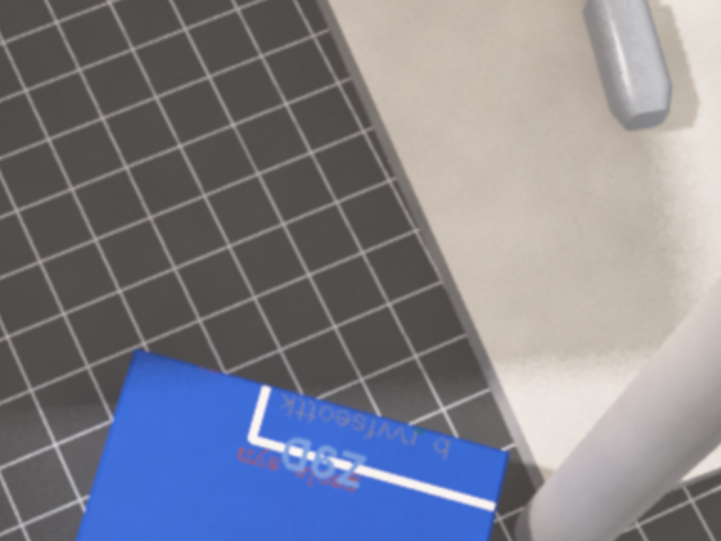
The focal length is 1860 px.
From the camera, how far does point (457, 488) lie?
1.335 ft

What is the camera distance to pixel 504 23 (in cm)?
47.3

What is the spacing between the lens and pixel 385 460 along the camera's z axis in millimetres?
407

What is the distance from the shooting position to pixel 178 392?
0.407 metres

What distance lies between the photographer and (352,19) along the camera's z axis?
18.43 inches

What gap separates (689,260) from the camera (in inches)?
17.92

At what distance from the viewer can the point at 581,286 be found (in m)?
0.449

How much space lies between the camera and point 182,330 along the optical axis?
1.454 feet

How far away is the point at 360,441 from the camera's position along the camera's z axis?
408 mm
